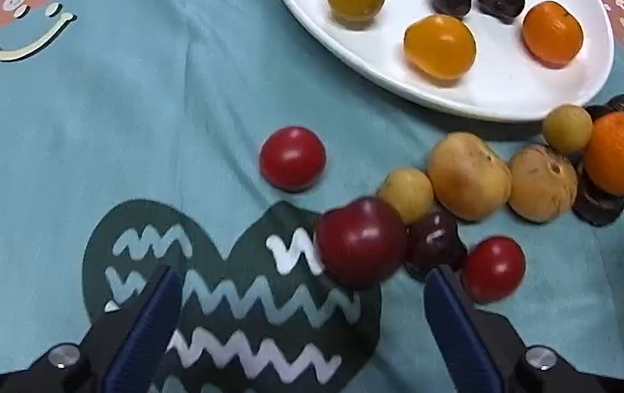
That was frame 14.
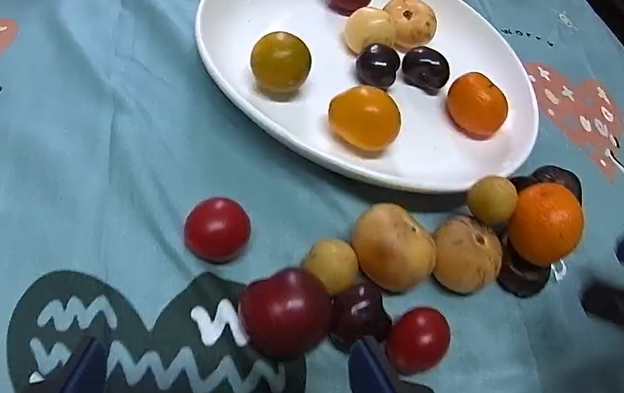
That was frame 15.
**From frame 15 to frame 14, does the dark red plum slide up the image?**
yes

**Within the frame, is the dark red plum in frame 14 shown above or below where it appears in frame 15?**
above

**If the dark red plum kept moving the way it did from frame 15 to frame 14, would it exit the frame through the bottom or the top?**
the top

